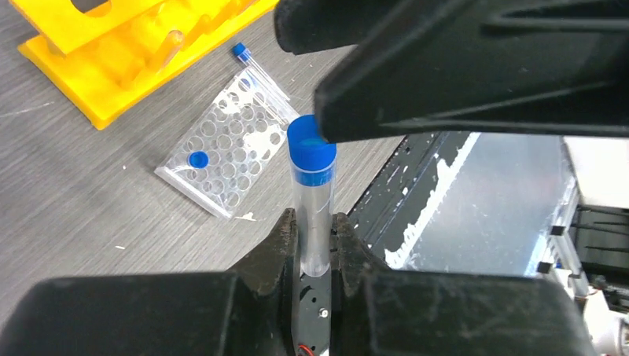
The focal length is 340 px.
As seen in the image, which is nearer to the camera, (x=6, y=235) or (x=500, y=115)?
(x=500, y=115)

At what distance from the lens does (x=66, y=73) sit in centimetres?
26.2

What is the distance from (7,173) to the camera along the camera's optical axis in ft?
0.83

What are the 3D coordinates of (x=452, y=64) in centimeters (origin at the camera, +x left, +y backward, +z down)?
(-2.5, -6.2, -2.1)

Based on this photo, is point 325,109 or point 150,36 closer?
point 325,109

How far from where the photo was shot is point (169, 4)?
30.8 centimetres

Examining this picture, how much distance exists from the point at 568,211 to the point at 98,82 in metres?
1.08

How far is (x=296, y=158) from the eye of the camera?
0.09m

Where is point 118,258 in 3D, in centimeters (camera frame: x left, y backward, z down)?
(17.0, -29.4, 7.0)

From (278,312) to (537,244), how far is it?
89.5cm

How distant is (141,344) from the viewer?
31mm

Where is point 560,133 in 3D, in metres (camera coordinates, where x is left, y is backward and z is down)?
(-0.055, -0.074, -0.010)

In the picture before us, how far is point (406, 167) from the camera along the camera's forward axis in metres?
0.52

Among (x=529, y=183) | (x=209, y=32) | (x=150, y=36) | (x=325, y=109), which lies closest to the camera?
(x=325, y=109)

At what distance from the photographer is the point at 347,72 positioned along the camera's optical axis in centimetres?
6.2

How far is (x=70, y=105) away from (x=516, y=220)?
789mm

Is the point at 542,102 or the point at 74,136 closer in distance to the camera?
the point at 542,102

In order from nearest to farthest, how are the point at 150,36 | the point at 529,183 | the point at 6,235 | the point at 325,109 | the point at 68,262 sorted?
the point at 325,109 → the point at 6,235 → the point at 68,262 → the point at 150,36 → the point at 529,183

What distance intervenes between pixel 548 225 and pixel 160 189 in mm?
888

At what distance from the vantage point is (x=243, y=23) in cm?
35.1

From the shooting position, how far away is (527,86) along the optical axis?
0.230ft

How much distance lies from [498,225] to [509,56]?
27.82 inches

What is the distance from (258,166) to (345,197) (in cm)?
14.6
